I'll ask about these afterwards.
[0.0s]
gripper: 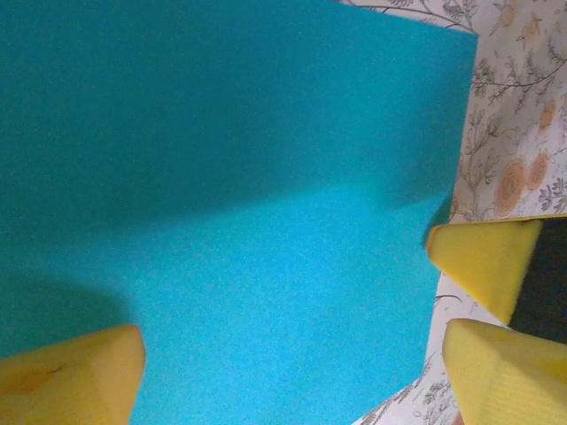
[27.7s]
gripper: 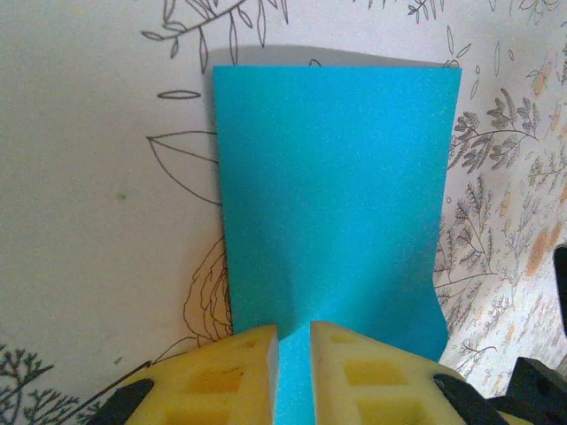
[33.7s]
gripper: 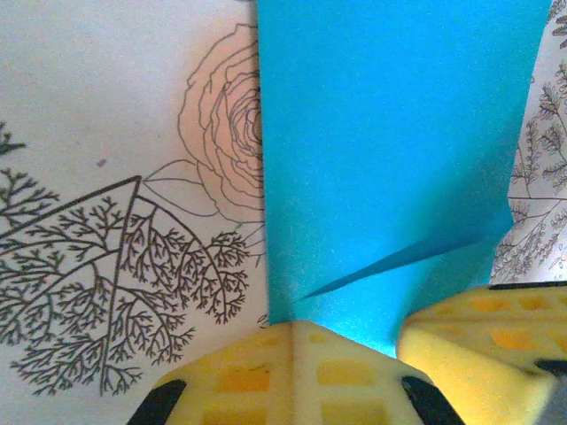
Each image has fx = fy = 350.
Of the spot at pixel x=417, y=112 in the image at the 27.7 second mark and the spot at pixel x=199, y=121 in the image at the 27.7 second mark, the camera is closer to the spot at pixel x=199, y=121 in the image at the 27.7 second mark.
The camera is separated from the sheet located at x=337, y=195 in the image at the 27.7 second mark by 9.3 centimetres.
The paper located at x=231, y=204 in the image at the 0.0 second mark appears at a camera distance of 10.6 centimetres.
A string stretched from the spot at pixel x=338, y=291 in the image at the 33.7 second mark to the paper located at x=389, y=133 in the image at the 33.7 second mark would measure 4.5 centimetres.
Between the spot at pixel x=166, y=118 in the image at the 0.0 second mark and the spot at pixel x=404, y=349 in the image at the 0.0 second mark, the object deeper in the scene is the spot at pixel x=404, y=349 in the image at the 0.0 second mark.
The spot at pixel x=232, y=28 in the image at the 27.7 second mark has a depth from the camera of 6.5 centimetres.
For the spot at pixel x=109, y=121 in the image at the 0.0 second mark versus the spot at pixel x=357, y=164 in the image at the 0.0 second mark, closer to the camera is the spot at pixel x=109, y=121 in the image at the 0.0 second mark.
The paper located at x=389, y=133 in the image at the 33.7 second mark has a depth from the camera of 8.8 centimetres.
